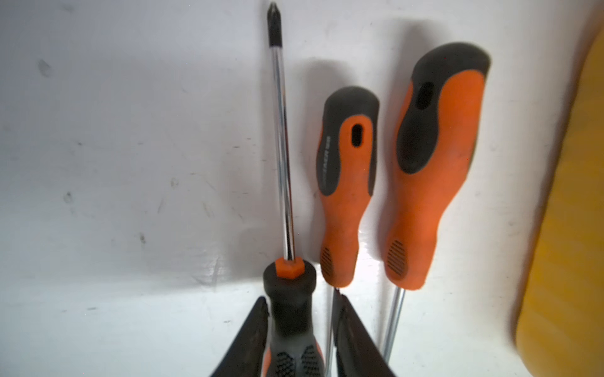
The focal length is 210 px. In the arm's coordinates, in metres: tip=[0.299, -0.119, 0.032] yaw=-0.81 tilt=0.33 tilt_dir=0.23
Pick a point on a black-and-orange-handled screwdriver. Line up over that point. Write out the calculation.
Black-and-orange-handled screwdriver: pixel (290, 313)
Where the gripper would land: (300, 304)
Offset right in the image ≈ -0.005 m
Offset up in the image ≈ 0.001 m
Image right, in the arm's axes = (cos(yaw), sin(yaw)) = (cos(-0.81), sin(-0.81)) = (0.689, -0.724)
Image up, in the arm's axes = (-sin(yaw), cos(yaw)) = (0.724, 0.689)
Move = offset right × image right + offset up × image up = -0.005 × (0.689, -0.724) + 0.001 × (0.724, 0.689) = (-0.003, 0.004) m
Goal = tip + move = (0.299, -0.119) + (-0.003, 0.004) = (0.296, -0.115) m
Length of the move = √((-0.003)² + 0.004²) = 0.005 m
Already lined up (within 0.02 m)? 0.005 < 0.02, so yes
